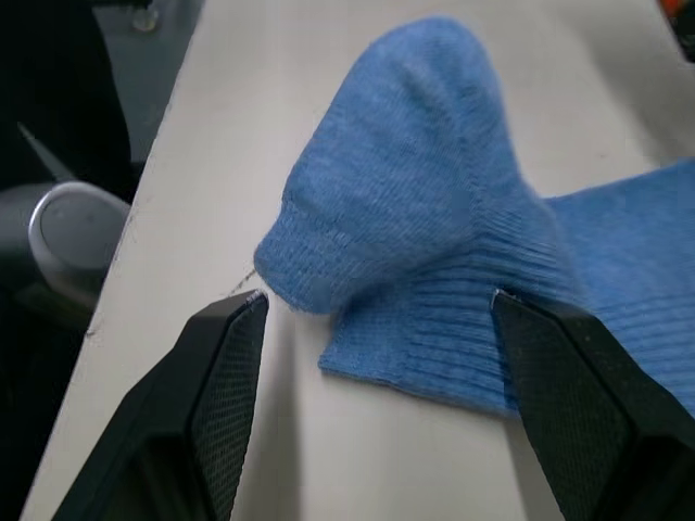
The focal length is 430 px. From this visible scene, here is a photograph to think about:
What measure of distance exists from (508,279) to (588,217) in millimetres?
50

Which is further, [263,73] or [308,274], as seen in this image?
[263,73]

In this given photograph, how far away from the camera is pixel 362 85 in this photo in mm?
99

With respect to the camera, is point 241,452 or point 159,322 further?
point 159,322

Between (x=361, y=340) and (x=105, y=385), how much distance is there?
0.071 m

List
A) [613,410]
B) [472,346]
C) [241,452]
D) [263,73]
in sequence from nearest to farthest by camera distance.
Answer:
[613,410] < [241,452] < [472,346] < [263,73]

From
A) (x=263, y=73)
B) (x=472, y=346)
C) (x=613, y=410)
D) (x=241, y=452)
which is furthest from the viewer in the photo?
(x=263, y=73)

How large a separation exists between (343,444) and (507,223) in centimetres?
6.8

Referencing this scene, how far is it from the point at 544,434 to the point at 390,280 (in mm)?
49

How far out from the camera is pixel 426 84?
0.095 metres

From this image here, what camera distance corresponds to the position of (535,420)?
0.083 meters

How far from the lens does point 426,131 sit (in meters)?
0.096

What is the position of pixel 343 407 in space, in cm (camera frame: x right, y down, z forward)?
(-0.1, 3.8, 11.0)

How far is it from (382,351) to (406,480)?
3.1 cm

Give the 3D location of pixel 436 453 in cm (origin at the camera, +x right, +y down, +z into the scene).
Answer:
(2.2, 4.8, 10.5)

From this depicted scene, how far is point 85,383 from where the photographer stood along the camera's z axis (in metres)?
0.115

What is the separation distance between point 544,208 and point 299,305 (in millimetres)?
67

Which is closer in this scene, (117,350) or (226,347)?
(226,347)

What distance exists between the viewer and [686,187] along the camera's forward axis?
134 millimetres

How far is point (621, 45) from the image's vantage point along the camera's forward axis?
0.190m

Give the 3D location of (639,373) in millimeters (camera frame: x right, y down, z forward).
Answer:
(45, 17, 64)

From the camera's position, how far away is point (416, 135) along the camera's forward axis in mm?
96

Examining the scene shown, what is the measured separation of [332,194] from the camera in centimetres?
9.7
